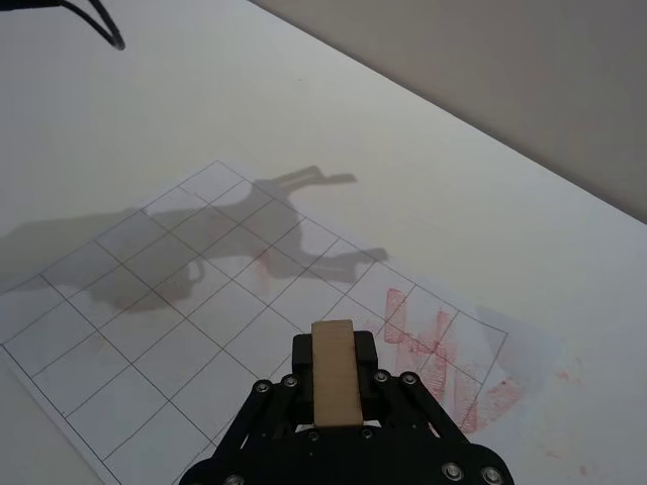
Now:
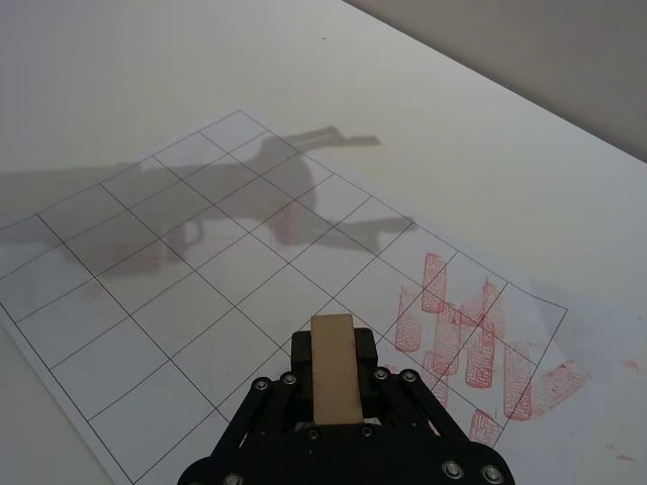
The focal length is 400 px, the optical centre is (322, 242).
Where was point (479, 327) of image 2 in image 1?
[433, 354]
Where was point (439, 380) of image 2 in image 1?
hidden
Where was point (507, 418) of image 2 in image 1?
hidden
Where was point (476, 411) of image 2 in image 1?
hidden
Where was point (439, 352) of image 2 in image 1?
hidden
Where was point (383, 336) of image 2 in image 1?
hidden
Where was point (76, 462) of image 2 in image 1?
out of view
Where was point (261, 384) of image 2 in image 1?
on the gripper
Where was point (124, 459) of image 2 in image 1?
out of view
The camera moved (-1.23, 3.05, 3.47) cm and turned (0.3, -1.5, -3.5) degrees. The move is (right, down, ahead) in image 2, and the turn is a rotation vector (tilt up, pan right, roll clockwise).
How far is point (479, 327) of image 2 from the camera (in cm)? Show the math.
In image 1: (433, 354)
Lens distortion: small
Without the rotation = (433, 354) rotated by (-0.3, 1.5, 3.5) degrees = (437, 364)
Parallax in x = 437 - 479 = -42 px
Pixels from centre = 437 - 322 = 115 px
Depth = (focal length * move right - pixels from centre * move ahead) / parallax = (400 * (-1.23) - 115 * 3.47) / (-42) = (-492 - 399.05) / (-42) = -891.05 / (-42) = 21.2 cm
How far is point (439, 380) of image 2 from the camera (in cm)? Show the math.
In image 1: hidden, so can't triangulate
Estimated depth: about 20.4 cm
